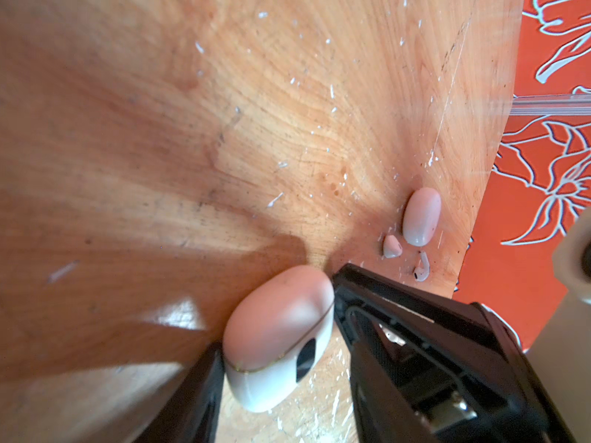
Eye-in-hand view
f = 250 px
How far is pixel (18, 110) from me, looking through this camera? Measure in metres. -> 0.044
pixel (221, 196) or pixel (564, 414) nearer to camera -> pixel (221, 196)
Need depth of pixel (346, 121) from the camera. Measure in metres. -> 0.125
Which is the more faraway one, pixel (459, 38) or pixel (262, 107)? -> pixel (459, 38)
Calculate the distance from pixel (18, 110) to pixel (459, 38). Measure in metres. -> 0.301
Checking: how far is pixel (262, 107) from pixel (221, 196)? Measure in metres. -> 0.032
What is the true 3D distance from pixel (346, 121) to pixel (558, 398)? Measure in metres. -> 0.149
